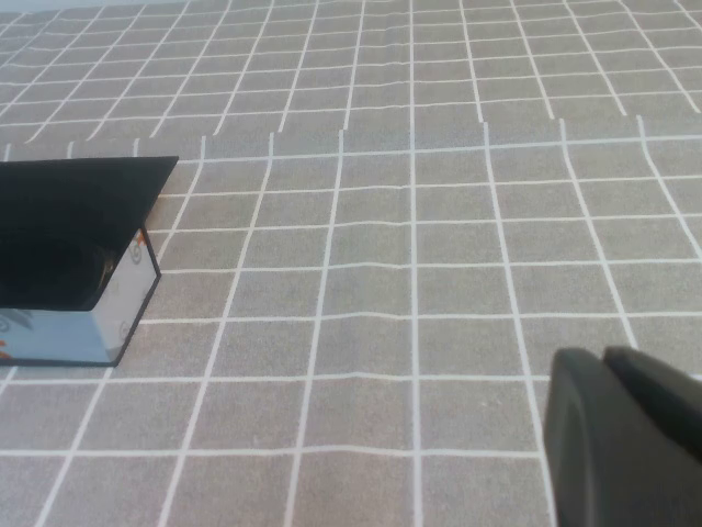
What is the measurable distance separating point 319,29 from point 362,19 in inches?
1.73

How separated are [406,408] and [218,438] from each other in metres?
0.08

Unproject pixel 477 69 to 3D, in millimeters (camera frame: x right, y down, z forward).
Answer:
(109, -161, 531)

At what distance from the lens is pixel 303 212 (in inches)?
15.72

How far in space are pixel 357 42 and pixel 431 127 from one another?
0.567ft

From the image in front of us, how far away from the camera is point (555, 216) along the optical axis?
0.38 meters

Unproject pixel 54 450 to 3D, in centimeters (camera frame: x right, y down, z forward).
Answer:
(-12.1, 7.6, 28.0)

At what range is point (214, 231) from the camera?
39.3 centimetres

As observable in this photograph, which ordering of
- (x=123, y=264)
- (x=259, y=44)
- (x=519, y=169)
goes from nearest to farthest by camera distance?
(x=123, y=264), (x=519, y=169), (x=259, y=44)

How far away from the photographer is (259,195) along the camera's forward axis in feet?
1.37

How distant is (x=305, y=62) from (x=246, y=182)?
190 mm

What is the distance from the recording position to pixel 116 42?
64.6 centimetres

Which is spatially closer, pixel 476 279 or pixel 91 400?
pixel 91 400

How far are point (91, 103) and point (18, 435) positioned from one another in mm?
337

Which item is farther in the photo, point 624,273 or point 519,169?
point 519,169

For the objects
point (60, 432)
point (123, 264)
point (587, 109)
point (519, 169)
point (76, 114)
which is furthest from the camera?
point (76, 114)

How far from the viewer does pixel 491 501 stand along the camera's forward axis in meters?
0.24

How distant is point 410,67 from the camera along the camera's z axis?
54.5cm

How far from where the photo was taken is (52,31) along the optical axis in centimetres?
68.9

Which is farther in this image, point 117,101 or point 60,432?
point 117,101

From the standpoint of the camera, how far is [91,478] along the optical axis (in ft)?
0.88

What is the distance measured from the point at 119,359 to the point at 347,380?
4.39 inches

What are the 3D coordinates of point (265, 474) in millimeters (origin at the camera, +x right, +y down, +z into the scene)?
(-30, 81, 262)
